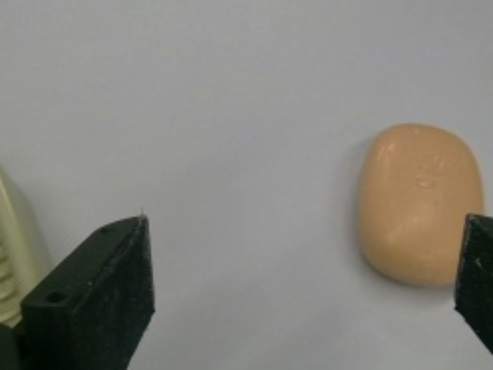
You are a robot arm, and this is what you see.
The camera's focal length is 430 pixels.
left or right: which way should the peach soap bar move to be centred horizontally in the shot? -> left
Is the width of the peach soap bar under 4.1 centimeters? (yes/no) -> No.
